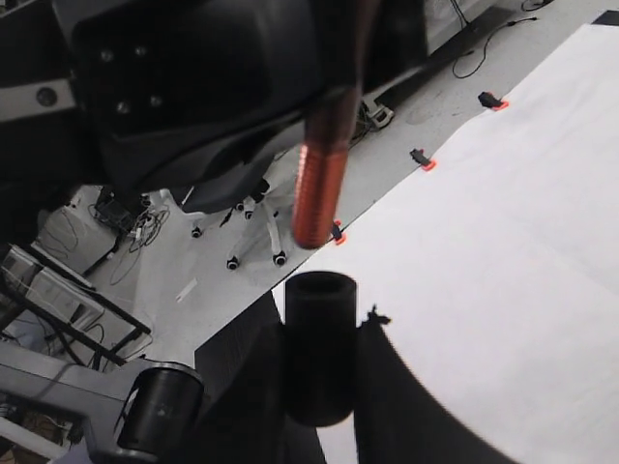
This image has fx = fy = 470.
**Compare the depth of point (368, 202) and the black sleeve at (319, 338). Which is farther?**
Point (368, 202)

**Distance from point (368, 202) to the black sleeve at (319, 338) (m)?**
2.12 m

**Depth estimate for point (172, 104), please. (in m)**
0.10 m

